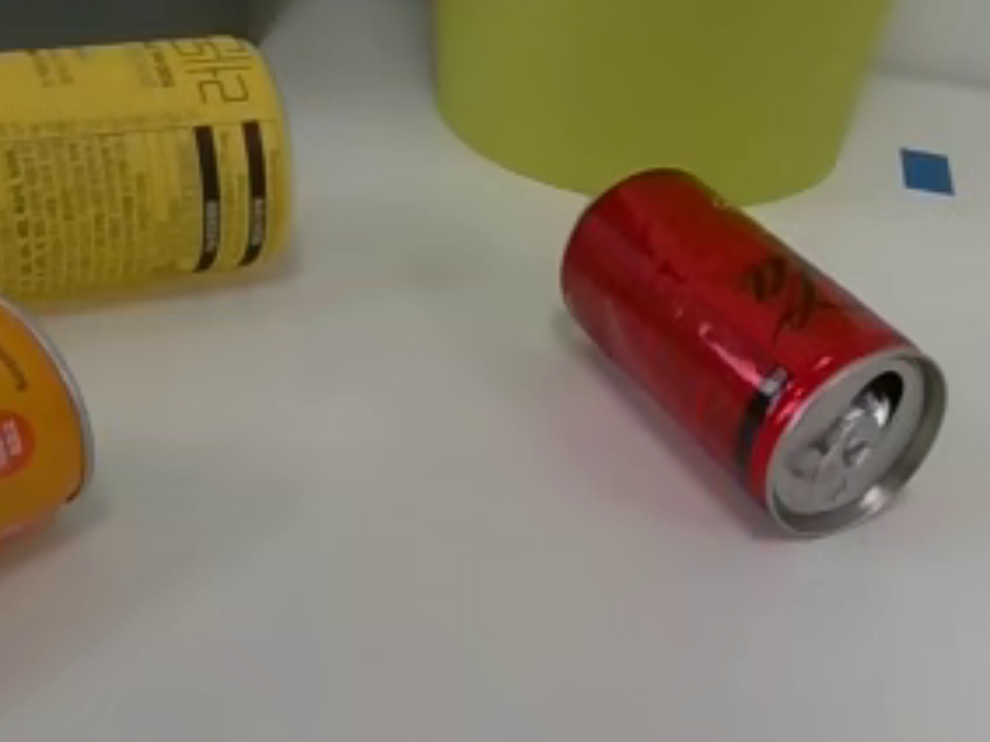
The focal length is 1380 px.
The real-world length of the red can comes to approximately 10.9 centimetres.
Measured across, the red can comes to 4.9 centimetres.
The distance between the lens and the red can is 31.0 centimetres.
